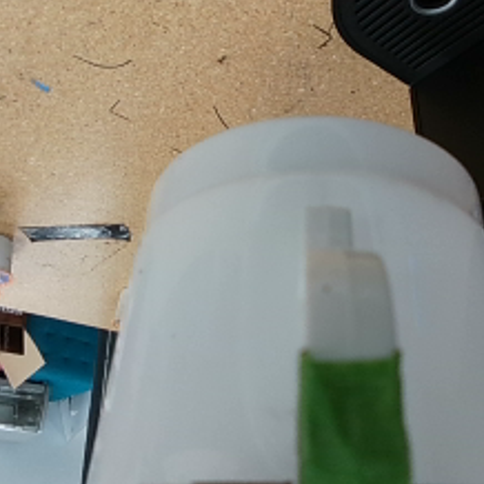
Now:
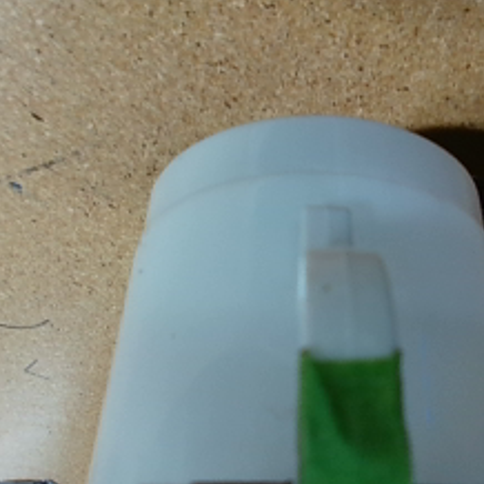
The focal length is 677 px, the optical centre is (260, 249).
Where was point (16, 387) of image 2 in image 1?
[101, 127]
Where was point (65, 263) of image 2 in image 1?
[147, 2]
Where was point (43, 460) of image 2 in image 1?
[118, 203]
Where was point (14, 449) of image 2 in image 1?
[95, 191]
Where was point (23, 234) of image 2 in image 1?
out of view
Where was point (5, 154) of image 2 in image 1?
out of view
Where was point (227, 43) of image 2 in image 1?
out of view
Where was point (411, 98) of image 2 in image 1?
out of view
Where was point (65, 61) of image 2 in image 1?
out of view
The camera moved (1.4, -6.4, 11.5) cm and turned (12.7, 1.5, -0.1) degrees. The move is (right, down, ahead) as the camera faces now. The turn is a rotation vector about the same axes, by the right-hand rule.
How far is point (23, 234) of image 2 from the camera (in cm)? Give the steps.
In image 1: out of view, so can't triangulate
Depth by eye: about 32.2 cm
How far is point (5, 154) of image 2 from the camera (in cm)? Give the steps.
In image 1: out of view, so can't triangulate
Depth by eye: about 28.2 cm
